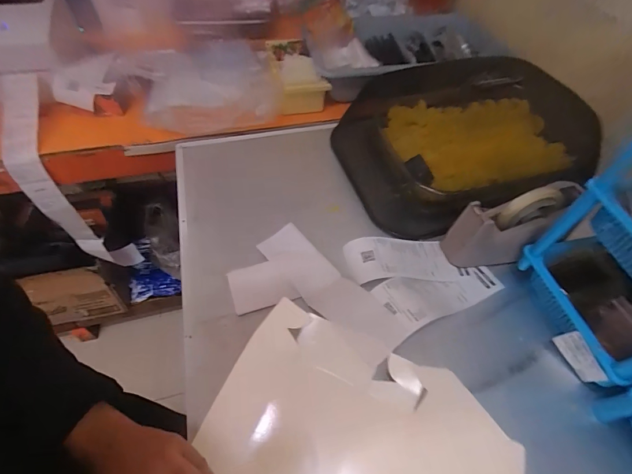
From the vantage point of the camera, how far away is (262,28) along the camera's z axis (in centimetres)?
102.0

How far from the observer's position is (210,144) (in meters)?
0.687

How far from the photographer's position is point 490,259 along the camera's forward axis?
54.1cm

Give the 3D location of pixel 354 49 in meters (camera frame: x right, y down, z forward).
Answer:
(0.105, -0.517, 0.942)

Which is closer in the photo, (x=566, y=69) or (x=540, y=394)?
(x=540, y=394)

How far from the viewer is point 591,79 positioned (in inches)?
29.83

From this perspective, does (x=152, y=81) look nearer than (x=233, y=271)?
No

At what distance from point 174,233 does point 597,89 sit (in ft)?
3.697

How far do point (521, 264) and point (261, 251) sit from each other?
1.299 feet

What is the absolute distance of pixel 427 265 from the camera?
53.0cm

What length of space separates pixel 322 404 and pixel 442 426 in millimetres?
140

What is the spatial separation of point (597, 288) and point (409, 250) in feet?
0.840

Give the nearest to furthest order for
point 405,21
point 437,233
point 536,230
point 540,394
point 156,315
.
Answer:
point 540,394, point 536,230, point 437,233, point 405,21, point 156,315

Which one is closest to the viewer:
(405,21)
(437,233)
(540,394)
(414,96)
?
(540,394)

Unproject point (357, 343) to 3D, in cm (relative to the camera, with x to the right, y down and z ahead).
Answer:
(5.3, 13.9, 44.9)

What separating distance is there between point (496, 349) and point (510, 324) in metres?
0.046

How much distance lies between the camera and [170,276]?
46.67 inches

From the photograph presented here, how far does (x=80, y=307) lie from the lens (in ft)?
3.581

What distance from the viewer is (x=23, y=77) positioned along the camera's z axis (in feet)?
2.191

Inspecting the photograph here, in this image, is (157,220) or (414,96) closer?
(414,96)

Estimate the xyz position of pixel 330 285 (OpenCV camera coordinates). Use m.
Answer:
(0.022, 0.073, 0.516)

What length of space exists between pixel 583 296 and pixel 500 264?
4.37 inches

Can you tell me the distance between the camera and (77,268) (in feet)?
3.195
